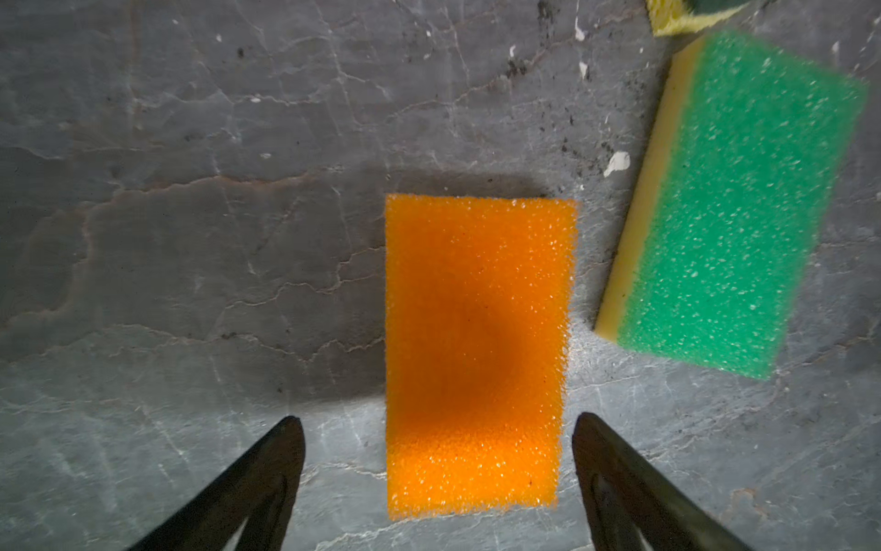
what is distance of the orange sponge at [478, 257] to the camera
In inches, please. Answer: 4.4 in
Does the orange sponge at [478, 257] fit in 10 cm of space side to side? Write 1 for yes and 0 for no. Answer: 1
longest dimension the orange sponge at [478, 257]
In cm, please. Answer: 11.4 cm
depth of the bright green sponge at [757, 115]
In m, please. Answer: 0.115 m
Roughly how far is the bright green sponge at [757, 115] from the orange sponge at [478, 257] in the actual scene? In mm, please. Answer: 117 mm
